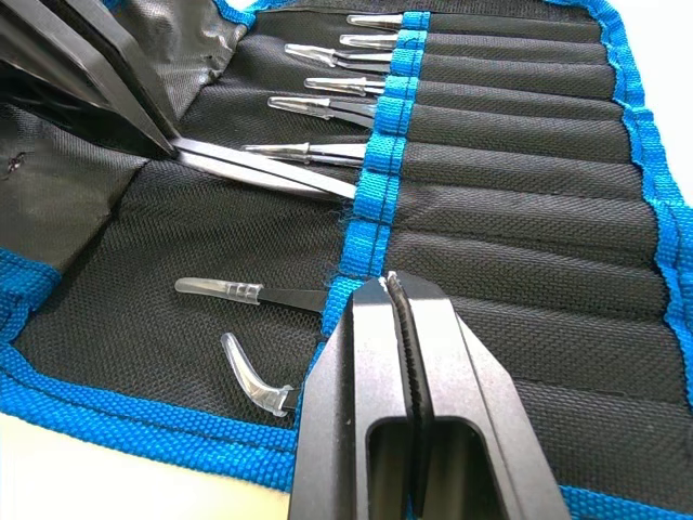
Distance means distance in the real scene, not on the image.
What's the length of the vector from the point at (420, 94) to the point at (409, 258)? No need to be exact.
3 inches
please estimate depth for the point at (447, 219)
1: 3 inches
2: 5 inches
2
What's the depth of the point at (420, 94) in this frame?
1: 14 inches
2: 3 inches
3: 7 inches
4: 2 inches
3
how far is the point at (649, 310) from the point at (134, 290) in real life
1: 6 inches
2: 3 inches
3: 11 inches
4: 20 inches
1
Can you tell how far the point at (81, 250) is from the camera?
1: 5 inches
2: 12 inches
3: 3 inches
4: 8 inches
1
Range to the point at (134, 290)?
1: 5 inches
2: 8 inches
1
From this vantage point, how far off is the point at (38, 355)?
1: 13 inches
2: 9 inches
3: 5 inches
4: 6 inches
3
